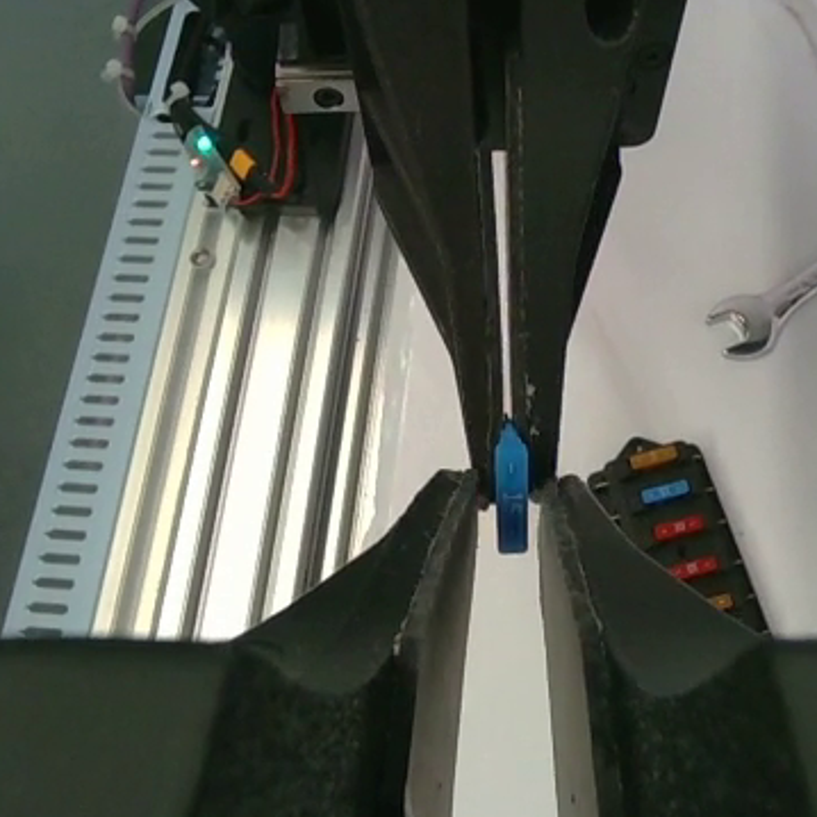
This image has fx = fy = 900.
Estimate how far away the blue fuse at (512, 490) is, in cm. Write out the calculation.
Real size ≈ 2.1 cm
Edge pixels: (512, 424), (512, 551)
Apparent size = 551 - 424 = 127 px
Distance = focal length · real size / apparent size = 900 · 2.1 / 127 = 14.9 cm
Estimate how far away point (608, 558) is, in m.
0.102
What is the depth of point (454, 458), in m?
0.411
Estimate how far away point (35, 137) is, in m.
0.500
